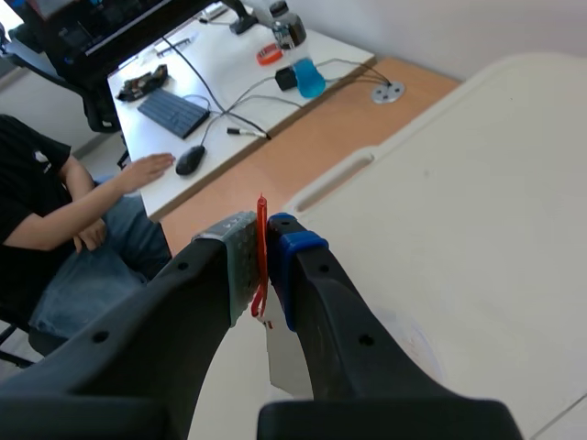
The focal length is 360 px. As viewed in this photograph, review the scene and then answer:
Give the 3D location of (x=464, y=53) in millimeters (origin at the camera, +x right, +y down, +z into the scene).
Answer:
(323, -321, 692)

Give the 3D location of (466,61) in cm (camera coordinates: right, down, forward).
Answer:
(33.1, -30.9, 70.2)

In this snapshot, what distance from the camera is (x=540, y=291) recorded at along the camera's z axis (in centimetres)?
25.7

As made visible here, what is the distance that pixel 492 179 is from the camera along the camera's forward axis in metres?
0.327

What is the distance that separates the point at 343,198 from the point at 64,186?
1.123 meters

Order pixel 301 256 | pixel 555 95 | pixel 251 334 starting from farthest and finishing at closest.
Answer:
pixel 555 95 → pixel 251 334 → pixel 301 256

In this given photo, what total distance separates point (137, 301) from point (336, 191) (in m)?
0.324

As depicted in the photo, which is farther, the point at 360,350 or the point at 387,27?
the point at 387,27

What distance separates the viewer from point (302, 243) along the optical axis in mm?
104

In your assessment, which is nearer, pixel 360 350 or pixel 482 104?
pixel 360 350

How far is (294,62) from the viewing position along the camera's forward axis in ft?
2.898

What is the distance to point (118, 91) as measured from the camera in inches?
57.02

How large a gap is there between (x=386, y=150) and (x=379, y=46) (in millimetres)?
647

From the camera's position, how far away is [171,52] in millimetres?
1526

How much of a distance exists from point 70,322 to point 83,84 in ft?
2.402

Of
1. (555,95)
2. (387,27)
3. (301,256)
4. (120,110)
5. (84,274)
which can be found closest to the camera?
(301,256)

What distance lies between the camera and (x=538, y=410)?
0.219 meters

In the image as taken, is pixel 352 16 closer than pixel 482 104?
No

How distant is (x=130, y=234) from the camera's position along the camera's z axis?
3.806ft

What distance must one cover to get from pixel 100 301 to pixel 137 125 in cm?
60.3

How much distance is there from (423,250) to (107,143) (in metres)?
3.247

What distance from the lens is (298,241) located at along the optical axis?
0.105 metres

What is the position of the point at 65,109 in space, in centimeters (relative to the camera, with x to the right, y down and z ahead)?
(-182.0, -84.7, 276.6)
